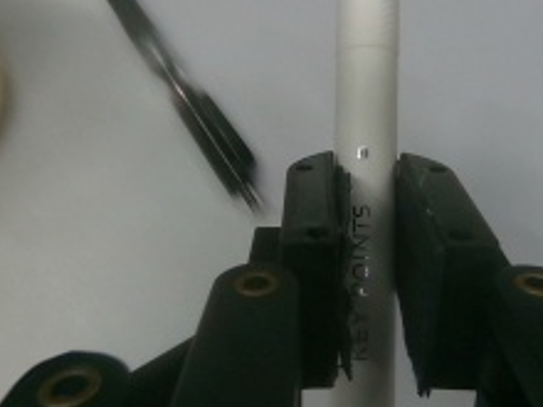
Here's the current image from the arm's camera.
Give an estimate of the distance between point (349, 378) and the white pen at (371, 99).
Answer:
47 millimeters
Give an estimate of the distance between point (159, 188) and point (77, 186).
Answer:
33 millimeters
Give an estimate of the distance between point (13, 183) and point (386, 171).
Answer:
175 millimeters
